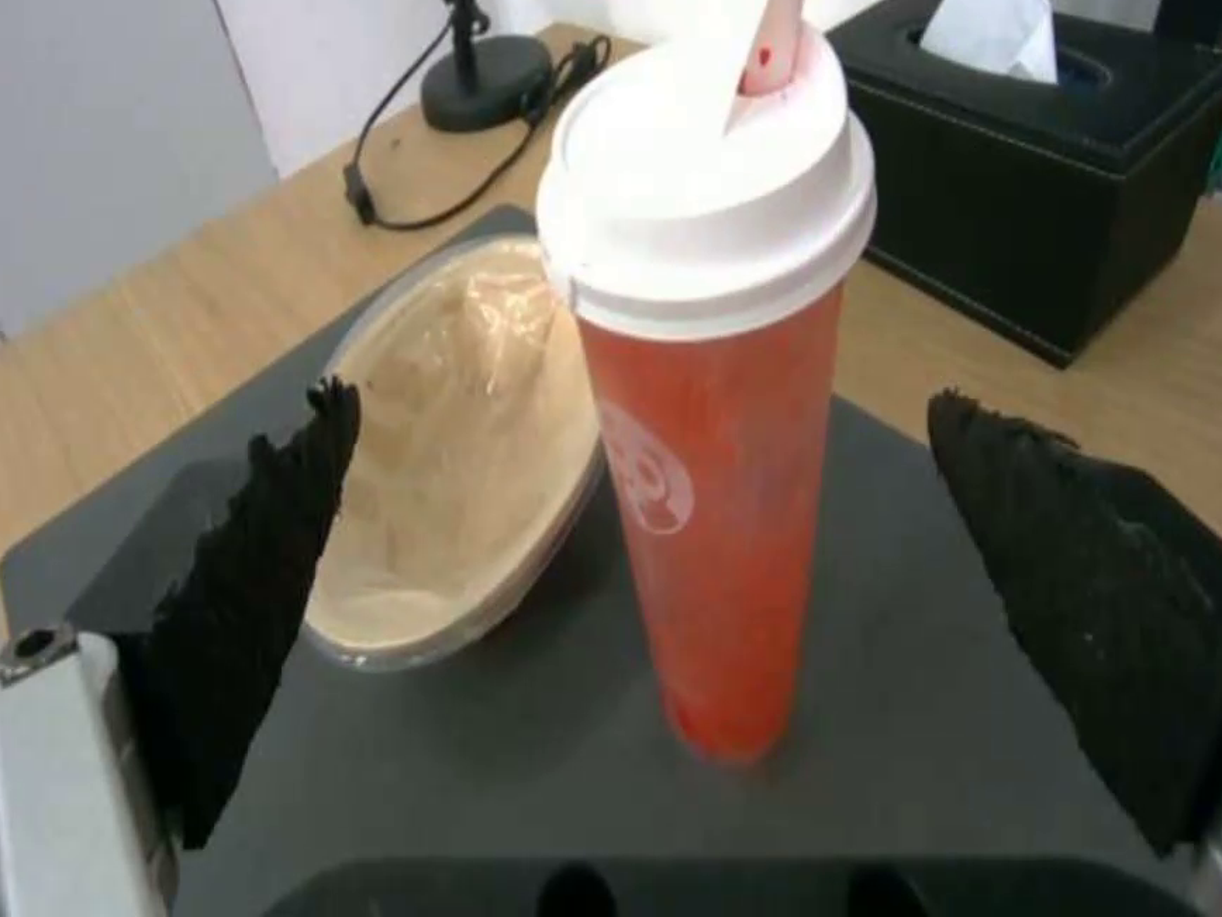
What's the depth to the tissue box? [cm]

35.5 cm

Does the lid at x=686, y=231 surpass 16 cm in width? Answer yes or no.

No

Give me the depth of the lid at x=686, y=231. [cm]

15.3 cm

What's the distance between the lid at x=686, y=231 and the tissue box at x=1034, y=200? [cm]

29.8 cm

